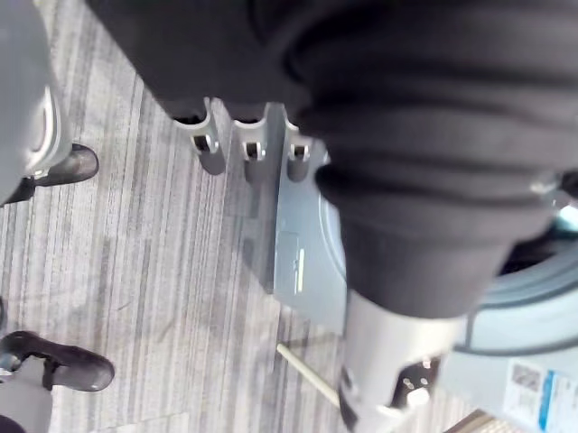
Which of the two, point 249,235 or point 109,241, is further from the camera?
point 249,235

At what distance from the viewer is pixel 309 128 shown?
61 mm

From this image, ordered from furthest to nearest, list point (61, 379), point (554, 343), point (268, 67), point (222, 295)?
point (222, 295)
point (61, 379)
point (554, 343)
point (268, 67)

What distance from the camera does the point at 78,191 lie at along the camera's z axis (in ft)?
1.641

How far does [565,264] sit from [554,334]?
0.065 m

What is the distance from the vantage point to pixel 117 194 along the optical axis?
0.533 m

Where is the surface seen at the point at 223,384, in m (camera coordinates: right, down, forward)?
(-0.178, 0.390, 0.670)

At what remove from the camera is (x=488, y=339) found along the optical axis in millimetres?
296

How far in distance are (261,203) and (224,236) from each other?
128 millimetres

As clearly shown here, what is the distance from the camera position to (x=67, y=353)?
0.493 metres

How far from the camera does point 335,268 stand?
502 millimetres

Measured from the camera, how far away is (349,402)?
0.254ft

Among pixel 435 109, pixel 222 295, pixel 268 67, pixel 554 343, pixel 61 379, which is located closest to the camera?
pixel 435 109

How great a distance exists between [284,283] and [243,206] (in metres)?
0.217

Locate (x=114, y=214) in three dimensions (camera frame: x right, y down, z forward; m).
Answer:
(-0.355, -0.023, 0.532)

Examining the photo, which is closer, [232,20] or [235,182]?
[232,20]

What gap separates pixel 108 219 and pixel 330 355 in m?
0.712

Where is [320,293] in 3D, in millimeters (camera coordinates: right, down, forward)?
(48, 135, 540)

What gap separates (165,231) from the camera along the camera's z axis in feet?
1.909

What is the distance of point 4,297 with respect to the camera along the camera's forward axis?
0.452 m

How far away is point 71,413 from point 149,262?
1.014 feet

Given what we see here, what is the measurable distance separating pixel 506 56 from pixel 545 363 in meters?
0.338
